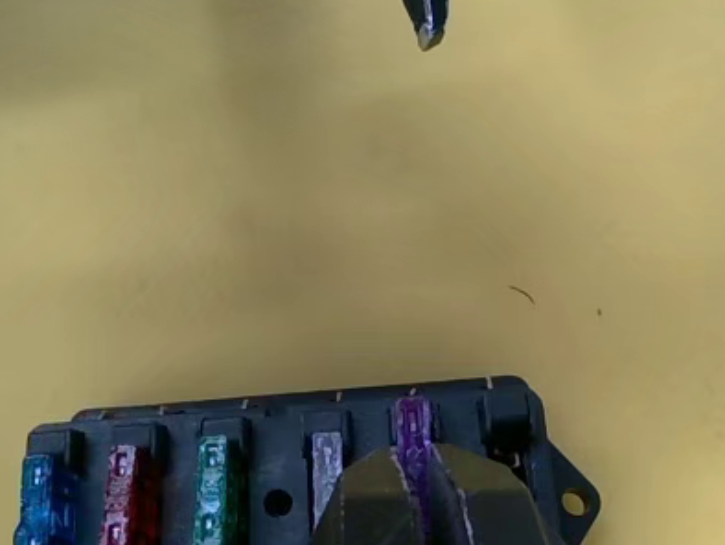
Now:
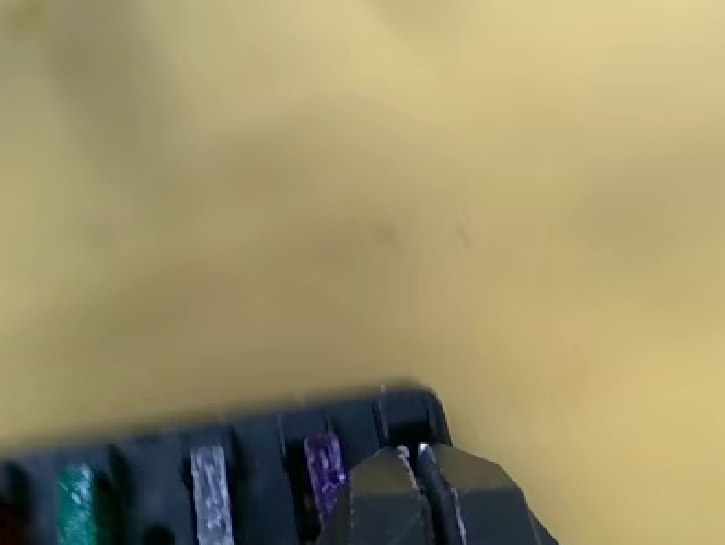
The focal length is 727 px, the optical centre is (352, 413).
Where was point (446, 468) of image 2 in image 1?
on the gripper
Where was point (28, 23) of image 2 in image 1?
out of view
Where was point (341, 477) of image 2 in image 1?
hidden
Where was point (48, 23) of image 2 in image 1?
out of view
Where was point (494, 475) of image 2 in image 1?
on the gripper
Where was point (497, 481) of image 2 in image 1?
on the gripper
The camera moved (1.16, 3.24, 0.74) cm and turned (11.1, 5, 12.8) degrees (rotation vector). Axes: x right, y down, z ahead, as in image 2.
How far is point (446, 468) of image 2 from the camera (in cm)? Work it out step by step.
In image 1: it moves with the camera, so can't triangulate
Depth by eye: about 8.2 cm
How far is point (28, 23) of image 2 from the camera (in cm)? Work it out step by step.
In image 1: out of view, so can't triangulate
Depth by eye: about 19.7 cm
